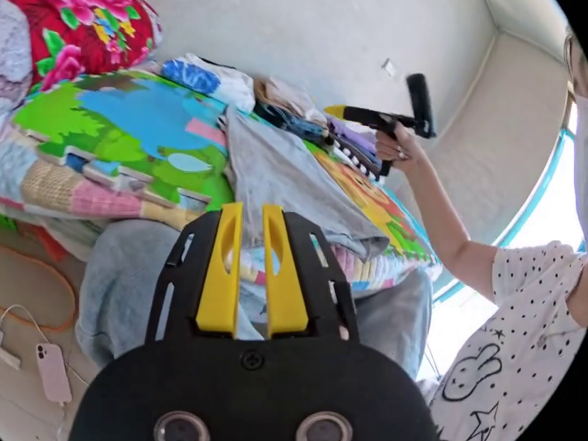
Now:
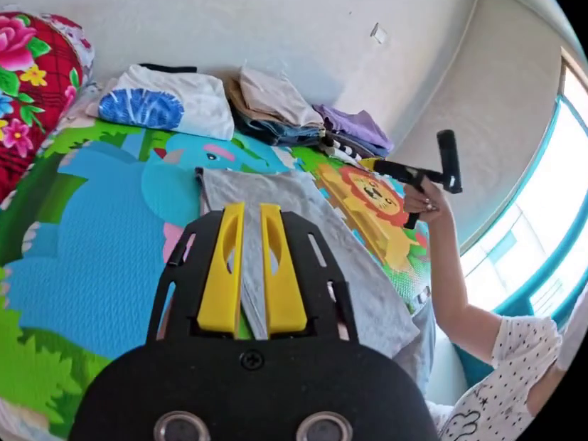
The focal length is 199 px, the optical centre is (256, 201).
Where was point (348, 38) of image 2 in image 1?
[361, 68]
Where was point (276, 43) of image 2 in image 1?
[300, 62]
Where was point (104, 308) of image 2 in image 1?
[141, 121]
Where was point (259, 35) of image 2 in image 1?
[287, 54]
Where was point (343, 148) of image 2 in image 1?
[342, 148]
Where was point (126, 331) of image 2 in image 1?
[148, 132]
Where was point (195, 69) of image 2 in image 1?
[234, 68]
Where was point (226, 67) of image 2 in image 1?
[258, 73]
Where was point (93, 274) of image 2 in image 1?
[141, 112]
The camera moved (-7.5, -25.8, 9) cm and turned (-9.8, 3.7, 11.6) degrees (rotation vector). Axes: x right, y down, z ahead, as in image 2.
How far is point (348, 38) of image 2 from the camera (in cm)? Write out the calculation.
Match in image 1: (361, 68)
Lens distortion: too large to triangulate
Depth by eye ~ 76.1 cm
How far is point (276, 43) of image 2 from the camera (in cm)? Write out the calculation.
Match in image 1: (300, 62)
Lens distortion: too large to triangulate
Depth by eye ~ 71.4 cm
